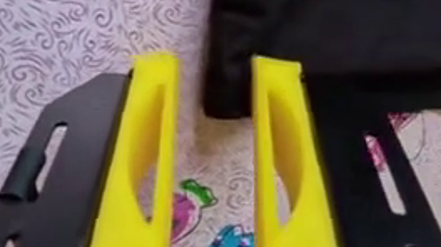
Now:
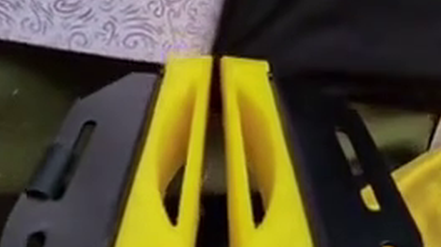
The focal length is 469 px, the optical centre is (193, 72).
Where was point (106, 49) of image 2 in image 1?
out of view
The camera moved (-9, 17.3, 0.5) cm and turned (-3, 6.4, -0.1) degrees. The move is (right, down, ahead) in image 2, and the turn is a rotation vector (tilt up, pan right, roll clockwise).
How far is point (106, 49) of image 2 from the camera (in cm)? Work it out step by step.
Match in image 1: out of view, so can't triangulate
Depth by eye ~ 18.6 cm
